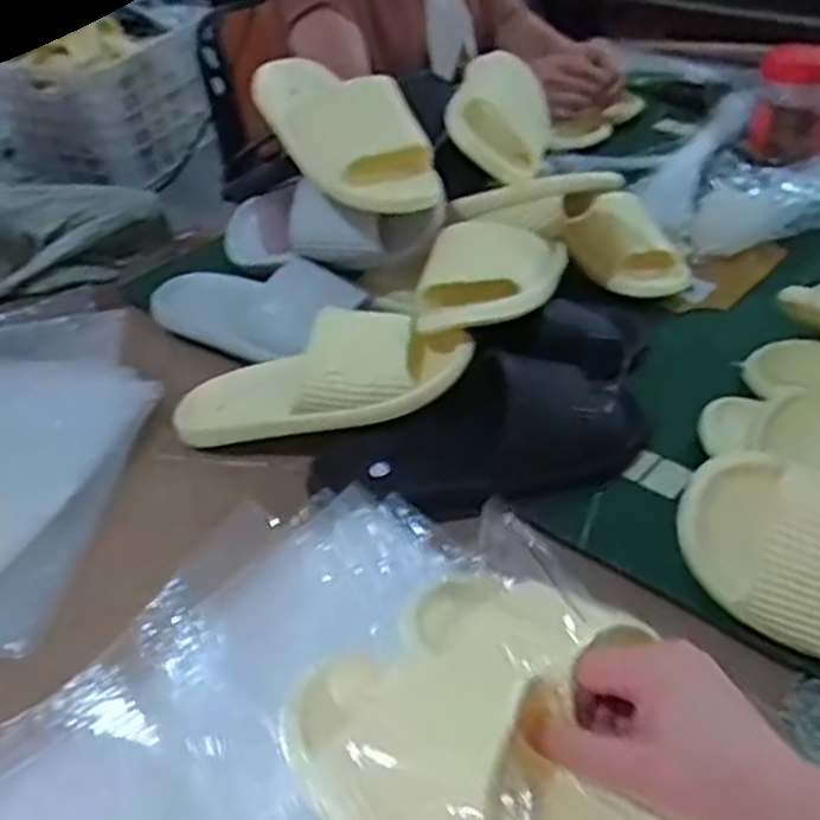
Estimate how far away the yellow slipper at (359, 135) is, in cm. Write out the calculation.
Edge pixels: (305, 58), (392, 214)
Actual span parallel to the image plane ≈ 16.6 cm
Span in the image = √((392 - 305)² + (214 - 58)²) = 179 px
Focal length ≈ 860 px
Depth = focal length × actual span / span in the image = 860 × 16.6 / 179 = 79.8 cm
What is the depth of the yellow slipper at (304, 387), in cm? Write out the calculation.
Edge pixels: (184, 396), (474, 353)
Actual span parallel to the image plane ≈ 24.6 cm
Span in the image = √((474 - 184)² + (396 - 353)²) = 293 px
Depth = focal length × actual span / span in the image = 860 × 24.6 / 293 = 72.2 cm
